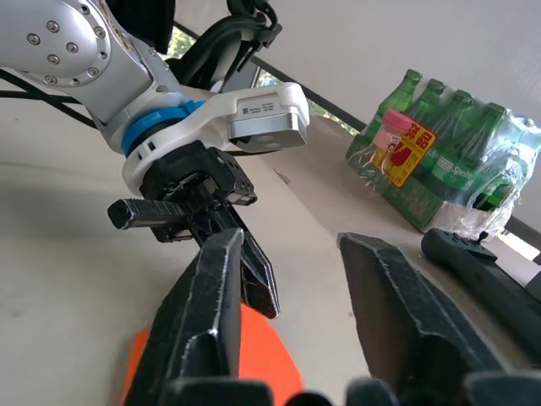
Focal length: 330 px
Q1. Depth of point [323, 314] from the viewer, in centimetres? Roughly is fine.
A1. Point [323, 314] has a depth from the camera of 25 centimetres.

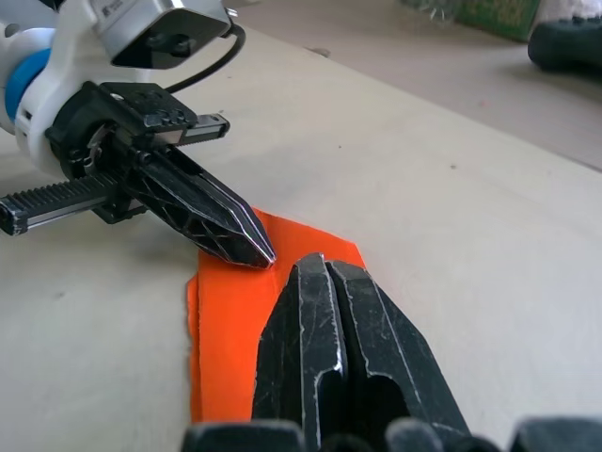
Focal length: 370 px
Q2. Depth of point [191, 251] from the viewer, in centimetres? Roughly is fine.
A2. Point [191, 251] has a depth from the camera of 18 centimetres.

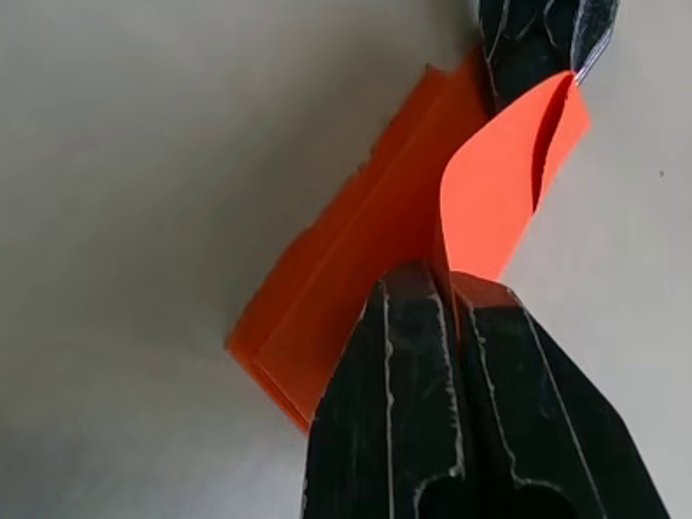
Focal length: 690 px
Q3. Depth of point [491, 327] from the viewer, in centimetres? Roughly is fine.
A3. Point [491, 327] has a depth from the camera of 8 centimetres.

